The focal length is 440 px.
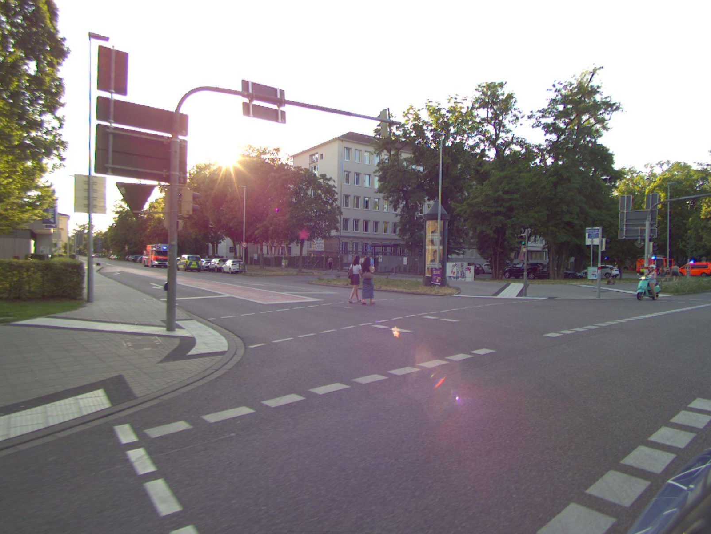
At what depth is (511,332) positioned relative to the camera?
377 inches

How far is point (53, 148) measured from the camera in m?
16.5

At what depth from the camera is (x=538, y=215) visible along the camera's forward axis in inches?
1497

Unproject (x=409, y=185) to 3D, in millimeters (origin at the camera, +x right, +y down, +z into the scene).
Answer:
(6067, -8783, 49983)

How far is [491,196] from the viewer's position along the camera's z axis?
3843cm

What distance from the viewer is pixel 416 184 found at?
4539 cm

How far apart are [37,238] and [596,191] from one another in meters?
61.1

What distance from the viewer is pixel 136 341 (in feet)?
25.9

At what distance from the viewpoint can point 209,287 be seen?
22.1 m

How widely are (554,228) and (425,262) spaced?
15806 millimetres

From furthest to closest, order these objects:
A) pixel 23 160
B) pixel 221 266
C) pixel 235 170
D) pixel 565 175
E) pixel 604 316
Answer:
1. pixel 235 170
2. pixel 221 266
3. pixel 565 175
4. pixel 23 160
5. pixel 604 316

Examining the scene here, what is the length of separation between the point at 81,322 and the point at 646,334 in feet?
40.0

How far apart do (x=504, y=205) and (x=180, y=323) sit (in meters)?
32.7

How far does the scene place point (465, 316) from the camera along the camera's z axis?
12088 millimetres

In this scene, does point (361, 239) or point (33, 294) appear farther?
point (361, 239)

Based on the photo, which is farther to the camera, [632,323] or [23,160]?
[23,160]

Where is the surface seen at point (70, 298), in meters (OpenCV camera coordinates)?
(-9.26, 0.98, 13.79)

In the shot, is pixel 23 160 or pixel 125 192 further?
pixel 23 160

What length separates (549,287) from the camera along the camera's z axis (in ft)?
91.2

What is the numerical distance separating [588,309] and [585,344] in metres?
7.56

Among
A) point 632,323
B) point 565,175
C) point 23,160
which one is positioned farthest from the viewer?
point 565,175

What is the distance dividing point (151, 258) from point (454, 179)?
139 feet

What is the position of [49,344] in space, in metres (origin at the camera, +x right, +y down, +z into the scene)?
(-5.18, 1.27, 7.19)
